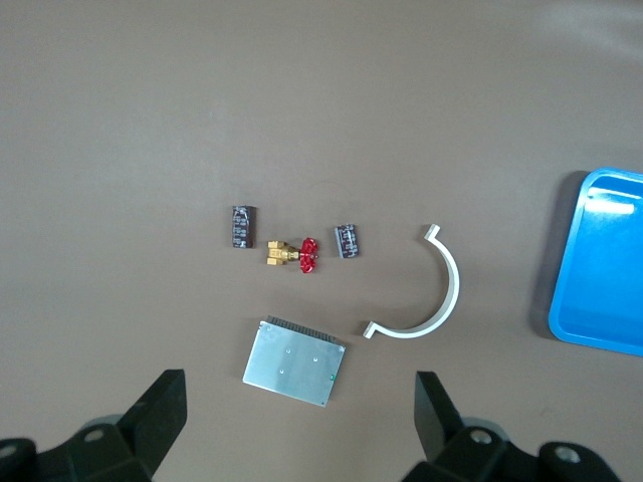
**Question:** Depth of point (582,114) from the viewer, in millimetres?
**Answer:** About 585 mm.

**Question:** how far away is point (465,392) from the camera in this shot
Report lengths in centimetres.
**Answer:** About 61.9 cm.

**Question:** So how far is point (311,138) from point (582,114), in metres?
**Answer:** About 0.411 m.

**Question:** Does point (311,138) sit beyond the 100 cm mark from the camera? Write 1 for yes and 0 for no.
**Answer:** 0

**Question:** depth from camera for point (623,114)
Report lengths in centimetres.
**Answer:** About 58.5 cm.

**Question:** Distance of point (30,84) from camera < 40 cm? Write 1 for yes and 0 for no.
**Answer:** 0

